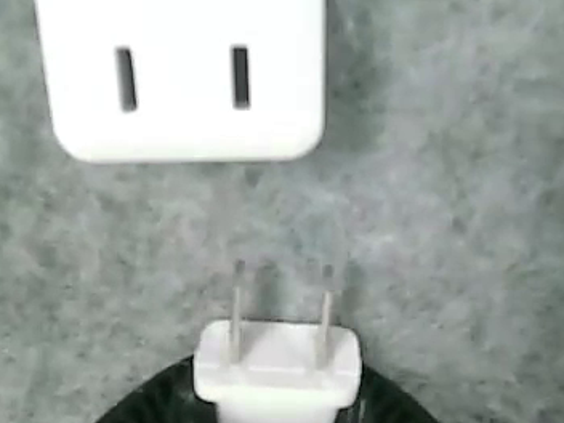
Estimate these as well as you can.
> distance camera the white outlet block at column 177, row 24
About 77 mm
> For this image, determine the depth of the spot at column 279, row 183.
About 105 mm
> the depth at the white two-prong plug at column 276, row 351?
About 106 mm
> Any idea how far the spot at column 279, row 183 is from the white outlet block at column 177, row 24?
About 34 mm
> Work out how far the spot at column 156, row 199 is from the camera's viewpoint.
About 106 mm
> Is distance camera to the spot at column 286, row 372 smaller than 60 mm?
No
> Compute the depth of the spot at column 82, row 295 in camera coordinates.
About 112 mm
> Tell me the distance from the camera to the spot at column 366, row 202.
About 106 mm
